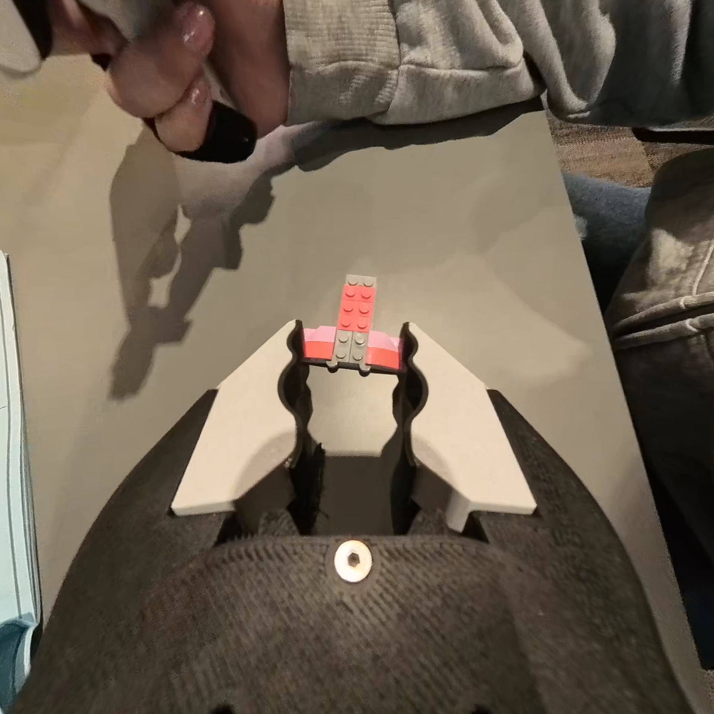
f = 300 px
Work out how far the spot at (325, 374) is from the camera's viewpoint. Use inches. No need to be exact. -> 6
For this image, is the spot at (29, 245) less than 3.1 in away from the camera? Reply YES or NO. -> NO
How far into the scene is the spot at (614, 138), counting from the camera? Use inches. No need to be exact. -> 40
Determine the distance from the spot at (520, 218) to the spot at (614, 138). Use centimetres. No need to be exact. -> 132
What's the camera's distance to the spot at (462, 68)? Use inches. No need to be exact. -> 7
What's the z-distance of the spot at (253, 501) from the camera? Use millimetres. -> 63
